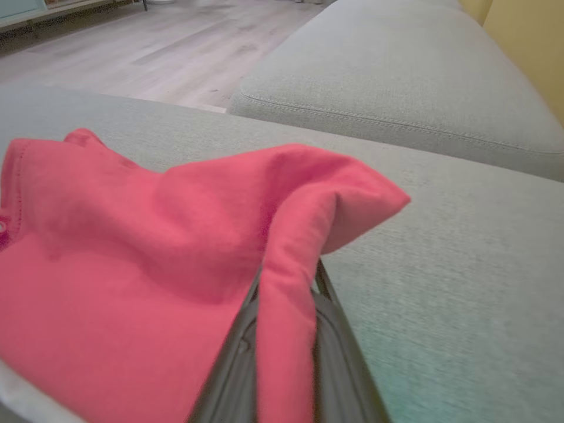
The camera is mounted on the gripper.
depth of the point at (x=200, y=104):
120.9 centimetres
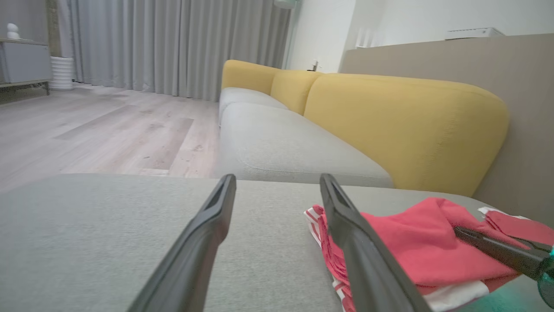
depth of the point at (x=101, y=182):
32.7 centimetres
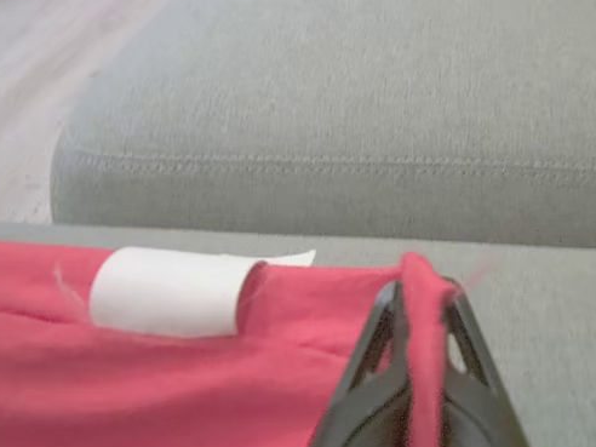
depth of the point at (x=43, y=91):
131.3 centimetres
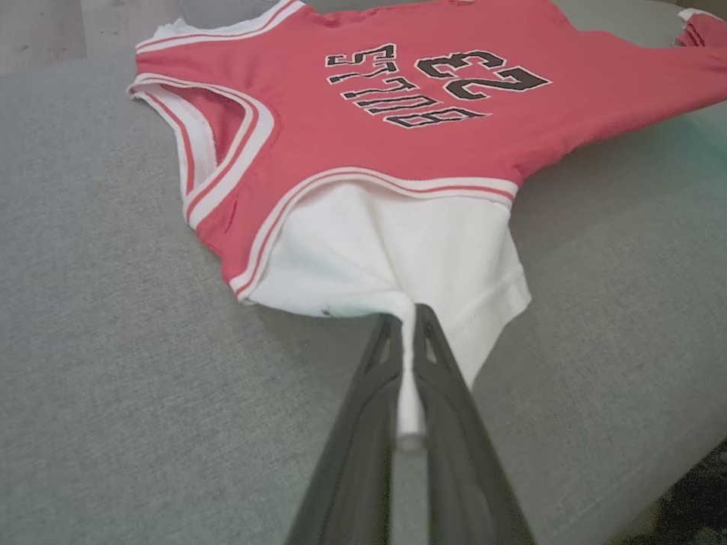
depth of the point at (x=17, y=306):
19.8 centimetres
